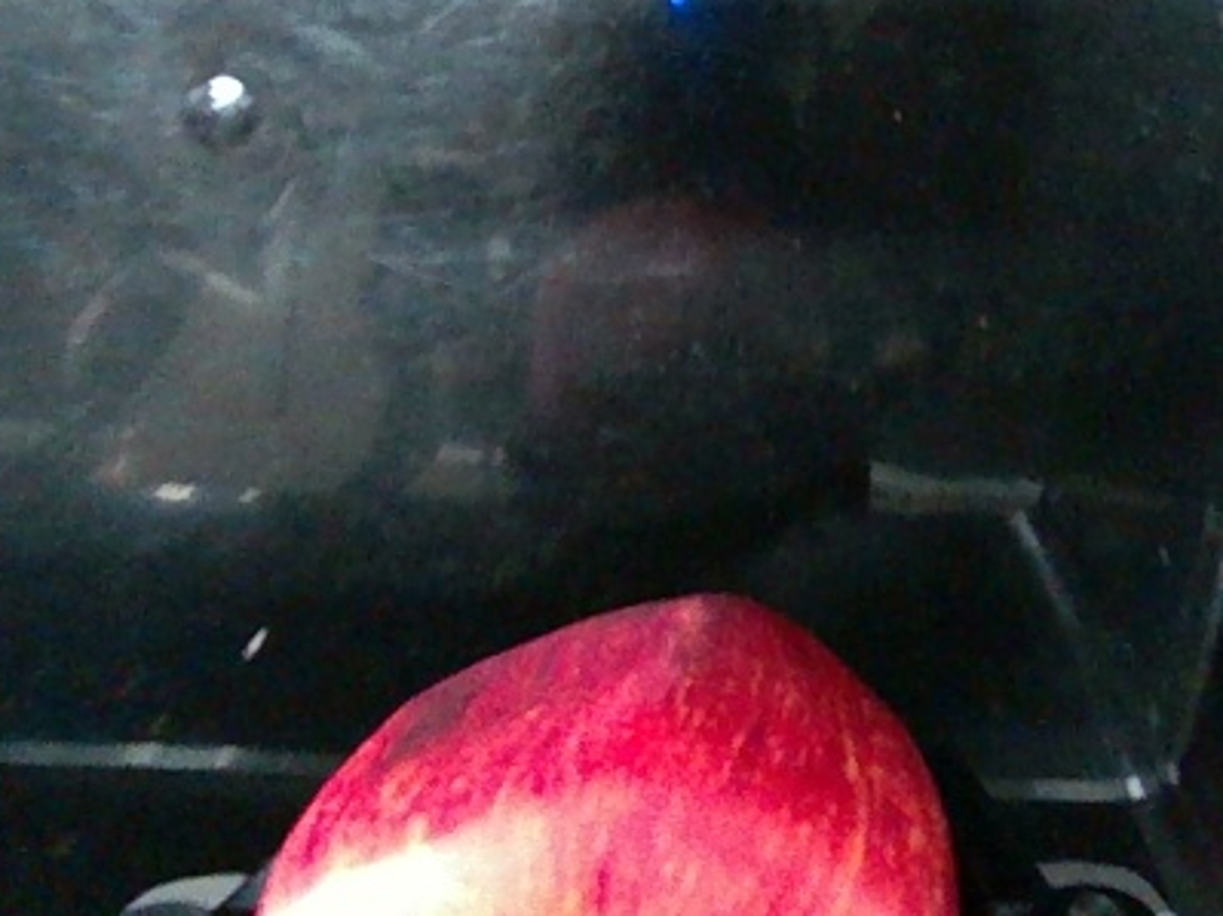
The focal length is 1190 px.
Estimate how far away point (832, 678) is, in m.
0.124
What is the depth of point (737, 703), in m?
0.111
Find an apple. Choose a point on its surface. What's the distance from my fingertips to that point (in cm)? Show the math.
Where the fingertips would meet: pixel (673, 786), depth ≈ 16.4 cm
Apple: pixel (648, 837), depth ≈ 9.5 cm
Ahead = object depth − fingertip depth = 9.5 − 16.4 = -6.9 cm
Right of the fingertips ≈ 0.2 cm
Down from the fingertips ≈ -2.2 cm
Straight-line distance = √(ahead² + right² + down²) = √((-6.9)² + 0.2² + (-2.2)²) = 7.2 cm
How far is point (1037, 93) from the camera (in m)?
0.153
